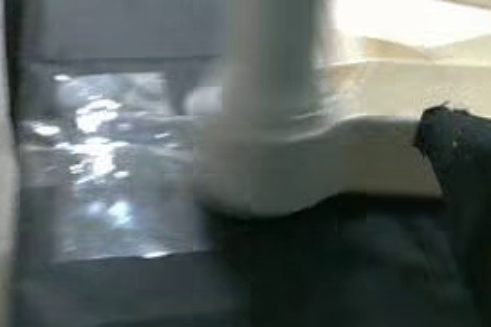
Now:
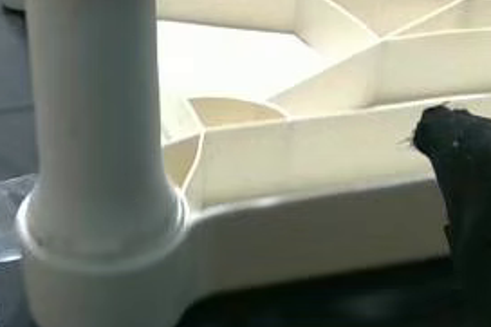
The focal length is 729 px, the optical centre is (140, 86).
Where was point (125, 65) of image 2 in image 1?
moved
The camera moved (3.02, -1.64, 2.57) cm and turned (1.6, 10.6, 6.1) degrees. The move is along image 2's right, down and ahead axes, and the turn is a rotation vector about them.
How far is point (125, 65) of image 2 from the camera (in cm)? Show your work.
Match in image 1: it moved, so can't triangulate
Depth by eye ≈ 19.4 cm
